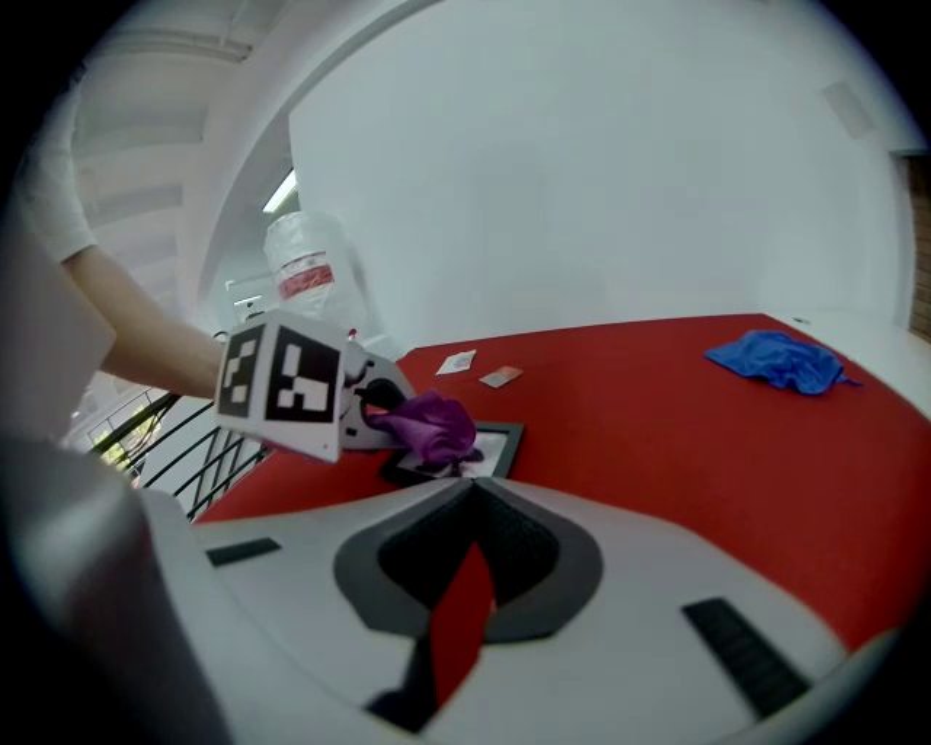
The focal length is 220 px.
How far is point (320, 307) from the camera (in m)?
0.580
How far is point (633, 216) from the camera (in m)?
0.415
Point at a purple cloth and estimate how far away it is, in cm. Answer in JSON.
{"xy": [438, 428], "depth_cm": 21.0}
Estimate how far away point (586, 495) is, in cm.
17.0
